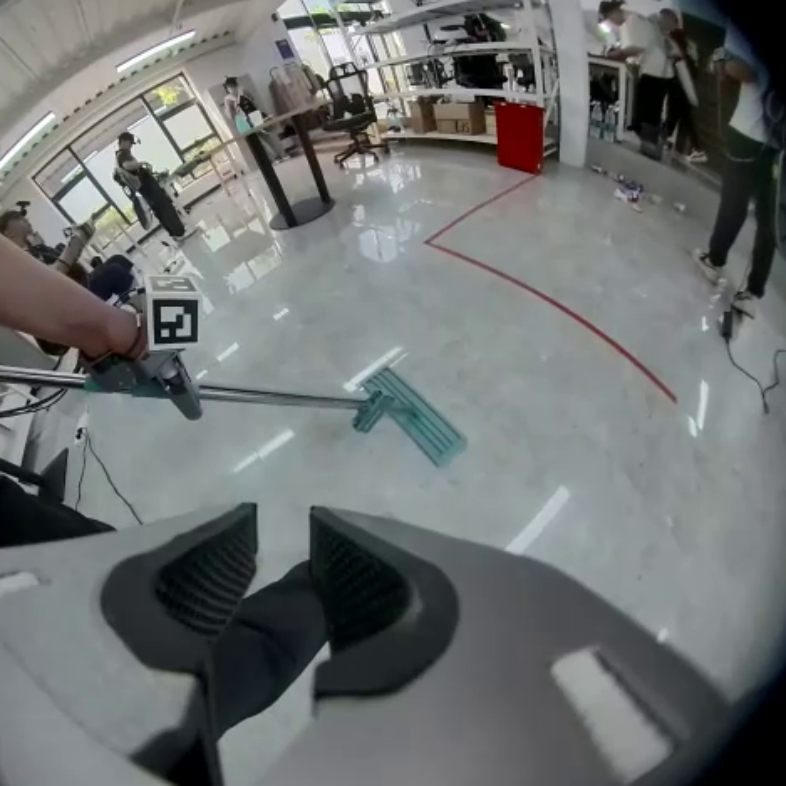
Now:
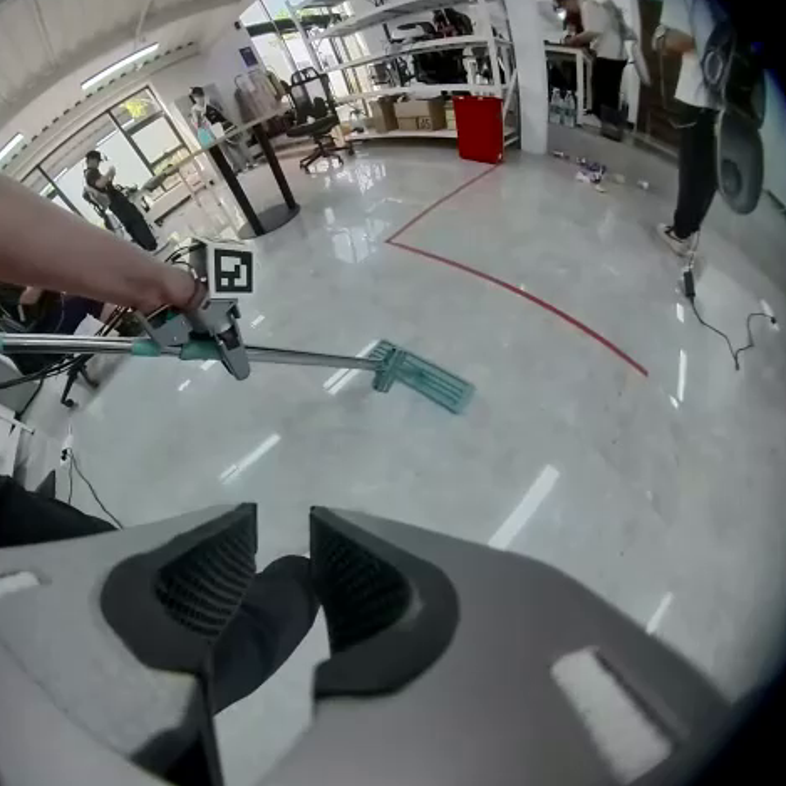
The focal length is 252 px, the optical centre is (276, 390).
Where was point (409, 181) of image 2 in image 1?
[445, 184]
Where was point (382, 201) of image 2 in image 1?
[415, 203]
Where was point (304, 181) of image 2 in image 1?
[337, 177]
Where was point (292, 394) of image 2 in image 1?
[321, 390]
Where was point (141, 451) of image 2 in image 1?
[158, 436]
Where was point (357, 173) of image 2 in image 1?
[391, 172]
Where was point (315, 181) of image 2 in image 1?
[348, 178]
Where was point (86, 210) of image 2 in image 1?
[115, 192]
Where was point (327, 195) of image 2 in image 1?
[359, 192]
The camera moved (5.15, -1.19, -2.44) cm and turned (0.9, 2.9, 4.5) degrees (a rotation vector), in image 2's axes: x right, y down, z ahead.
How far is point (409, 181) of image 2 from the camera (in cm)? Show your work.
Same point in image 1: (445, 184)
Lens distortion: too large to triangulate
Depth ≈ 130.1 cm
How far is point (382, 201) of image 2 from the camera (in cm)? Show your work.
Same point in image 1: (415, 203)
Lens distortion: too large to triangulate
Depth ≈ 126.6 cm
